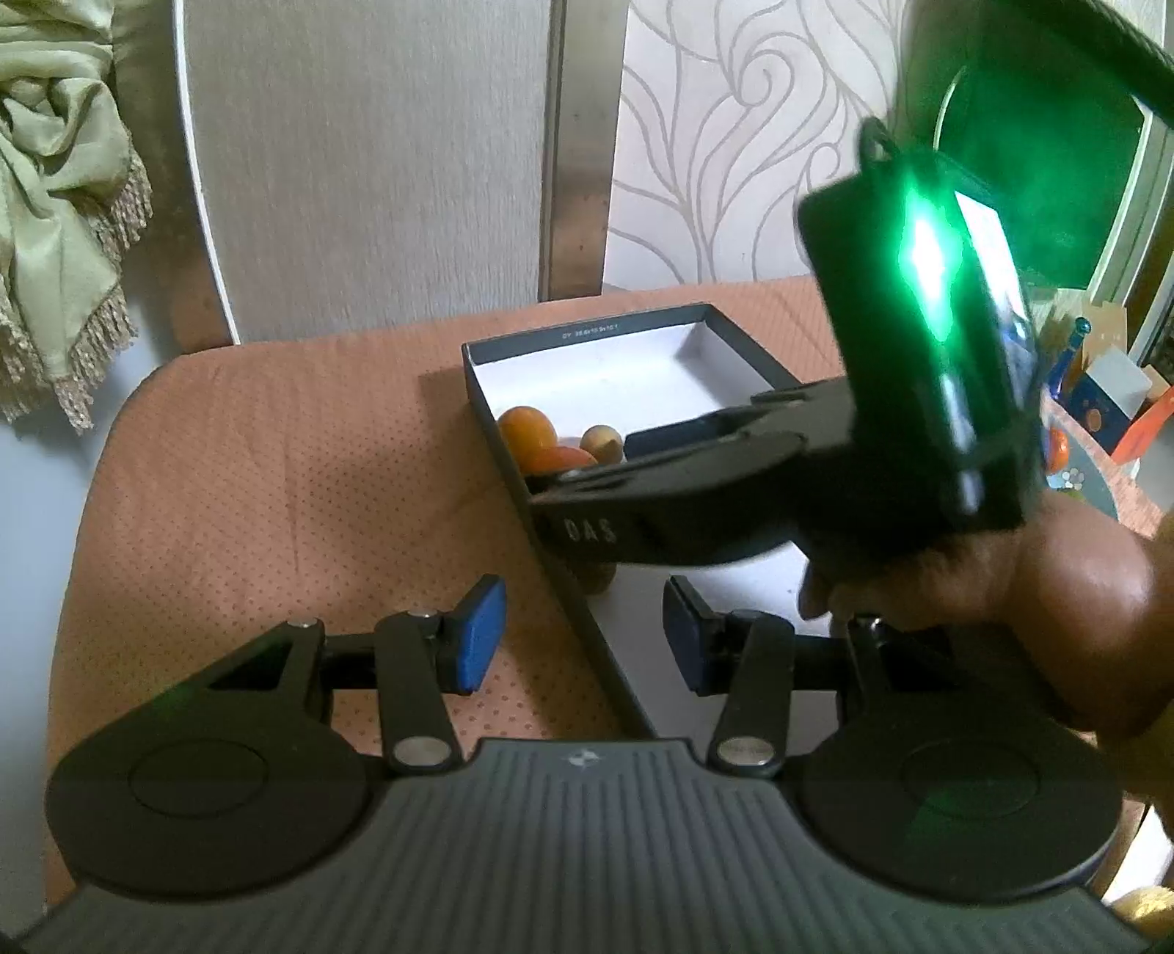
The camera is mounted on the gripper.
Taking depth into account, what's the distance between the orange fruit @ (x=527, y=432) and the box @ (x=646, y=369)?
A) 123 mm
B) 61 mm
A
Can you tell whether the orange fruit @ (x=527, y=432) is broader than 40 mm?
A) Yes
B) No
B
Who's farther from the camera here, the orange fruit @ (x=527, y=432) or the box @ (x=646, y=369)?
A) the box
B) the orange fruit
A
